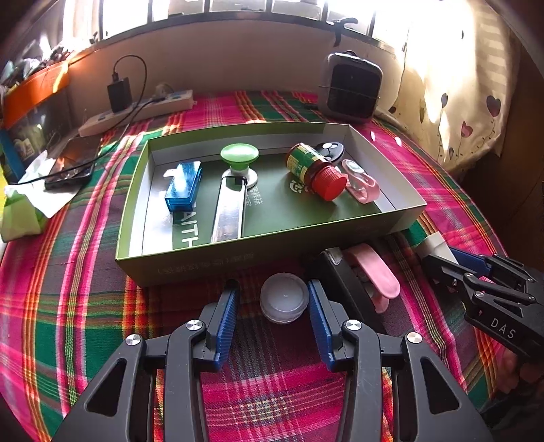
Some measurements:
**I need to know which is nearer the camera, the spot at pixel (283,178) or the spot at pixel (369,101).
a: the spot at pixel (283,178)
b: the spot at pixel (369,101)**
a: the spot at pixel (283,178)

**I need to know which is nearer the camera, the spot at pixel (172,98) or the spot at pixel (422,274).
a: the spot at pixel (172,98)
b: the spot at pixel (422,274)**
b: the spot at pixel (422,274)

**I need to know which is nearer the camera, the spot at pixel (166,230) or the spot at pixel (264,181).
a: the spot at pixel (264,181)
b: the spot at pixel (166,230)**
b: the spot at pixel (166,230)

**How distant is the spot at pixel (336,187) from the spot at pixel (264,181)?
a: 0.07 meters
b: 0.30 meters
c: 0.14 meters**
a: 0.07 meters

**What distance separates the spot at pixel (336,187) from the camera?
a: 0.10 meters
b: 0.17 meters**
b: 0.17 meters

**Kindly provide the distance between the spot at pixel (172,98) and the spot at pixel (166,230).
a: 0.22 meters
b: 0.32 meters**
b: 0.32 meters

